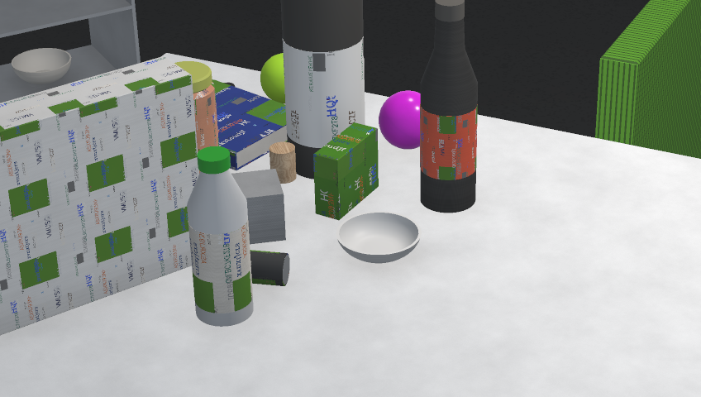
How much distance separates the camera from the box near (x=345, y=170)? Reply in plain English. Close to 167 centimeters.
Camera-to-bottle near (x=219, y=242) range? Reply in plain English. Roughly 147 centimeters from the viewpoint.
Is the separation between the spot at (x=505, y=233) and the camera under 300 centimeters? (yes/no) yes
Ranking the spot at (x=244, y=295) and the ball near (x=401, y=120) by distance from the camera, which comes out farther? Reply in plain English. It's the ball near (x=401, y=120).
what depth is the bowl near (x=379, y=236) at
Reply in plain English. Around 165 centimeters.
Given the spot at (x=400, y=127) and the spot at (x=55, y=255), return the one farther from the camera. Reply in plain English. The farther one is the spot at (x=400, y=127).
